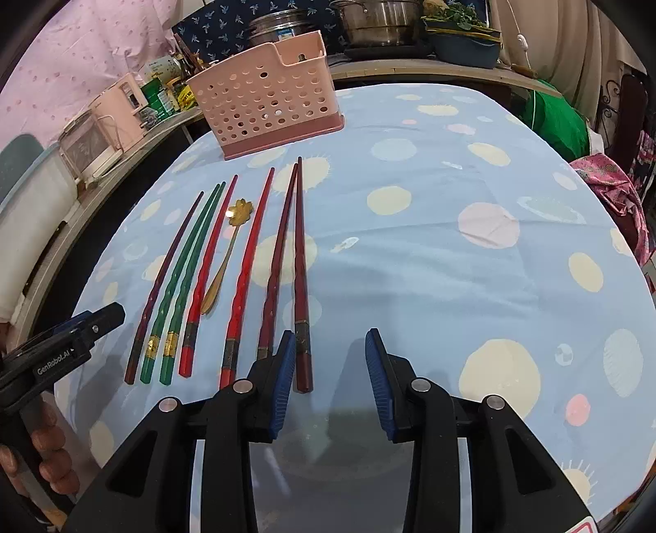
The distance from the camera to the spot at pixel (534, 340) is 10.2 cm.
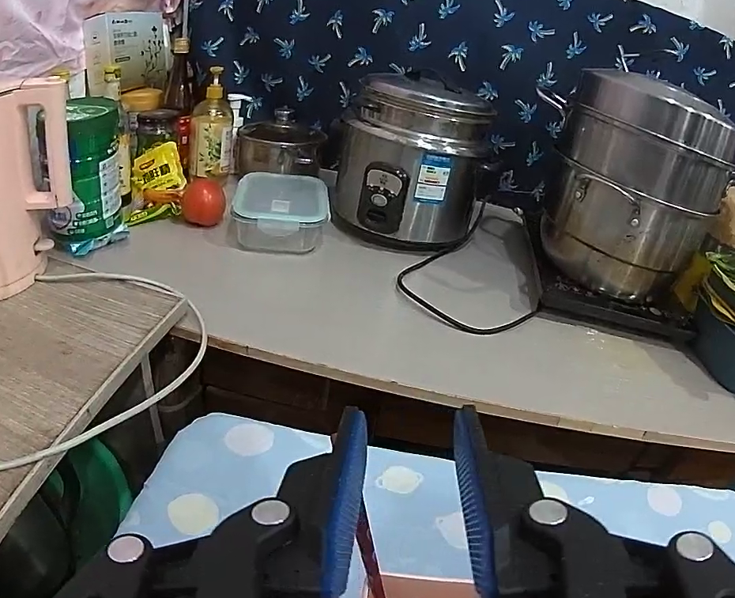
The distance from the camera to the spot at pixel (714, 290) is 59.3 cm.
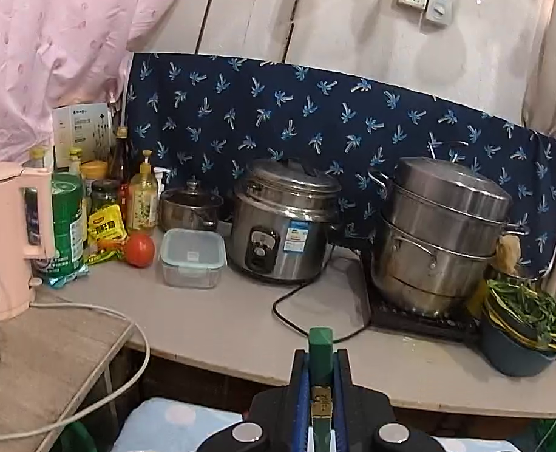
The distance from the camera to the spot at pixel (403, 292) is 76.9 cm.
